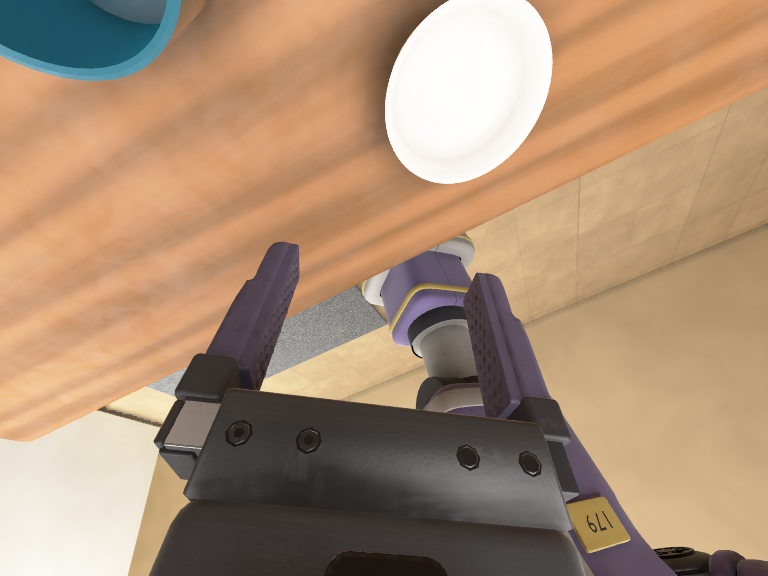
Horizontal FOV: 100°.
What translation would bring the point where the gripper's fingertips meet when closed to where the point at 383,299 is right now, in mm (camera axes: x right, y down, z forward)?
(-2, 29, 533)

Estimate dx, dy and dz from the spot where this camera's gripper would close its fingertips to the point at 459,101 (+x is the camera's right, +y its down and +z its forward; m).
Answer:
(0.055, -0.133, 0.109)

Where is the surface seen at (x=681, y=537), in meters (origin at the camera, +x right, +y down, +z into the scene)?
(1.270, 1.065, 1.378)

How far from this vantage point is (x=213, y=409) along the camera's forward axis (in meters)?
0.07

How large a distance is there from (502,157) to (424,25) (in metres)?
0.10

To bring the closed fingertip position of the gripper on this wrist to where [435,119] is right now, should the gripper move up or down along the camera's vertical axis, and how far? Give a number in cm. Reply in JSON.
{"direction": "up", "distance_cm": 12.2}

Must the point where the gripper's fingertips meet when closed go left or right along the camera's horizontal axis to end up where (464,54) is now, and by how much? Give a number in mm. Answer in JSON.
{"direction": "right", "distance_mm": 53}

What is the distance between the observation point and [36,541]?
1.43 m

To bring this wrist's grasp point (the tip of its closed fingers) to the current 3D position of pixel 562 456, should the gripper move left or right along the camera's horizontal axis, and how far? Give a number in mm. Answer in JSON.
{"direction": "right", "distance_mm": 43}

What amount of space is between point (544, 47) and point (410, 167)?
0.339 feet

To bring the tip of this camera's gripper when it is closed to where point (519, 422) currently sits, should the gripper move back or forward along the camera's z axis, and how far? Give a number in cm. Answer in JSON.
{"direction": "back", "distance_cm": 5.9}

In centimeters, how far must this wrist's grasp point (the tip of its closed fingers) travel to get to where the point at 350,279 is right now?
23.3

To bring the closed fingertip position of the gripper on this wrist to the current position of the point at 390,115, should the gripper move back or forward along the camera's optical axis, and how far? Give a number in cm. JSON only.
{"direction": "forward", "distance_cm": 7.3}

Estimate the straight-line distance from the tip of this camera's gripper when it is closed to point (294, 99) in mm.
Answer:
168

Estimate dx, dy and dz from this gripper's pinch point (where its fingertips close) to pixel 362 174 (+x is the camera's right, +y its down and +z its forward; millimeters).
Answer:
(-19, -90, 143)

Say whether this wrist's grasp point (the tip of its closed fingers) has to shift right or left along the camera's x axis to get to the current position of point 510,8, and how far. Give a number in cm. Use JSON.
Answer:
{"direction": "right", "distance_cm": 7.0}

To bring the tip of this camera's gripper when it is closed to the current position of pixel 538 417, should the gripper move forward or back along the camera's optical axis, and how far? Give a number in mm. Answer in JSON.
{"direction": "back", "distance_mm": 47}

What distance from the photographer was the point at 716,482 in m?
1.43

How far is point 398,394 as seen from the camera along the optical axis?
7.495ft

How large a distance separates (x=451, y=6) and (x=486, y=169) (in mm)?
104
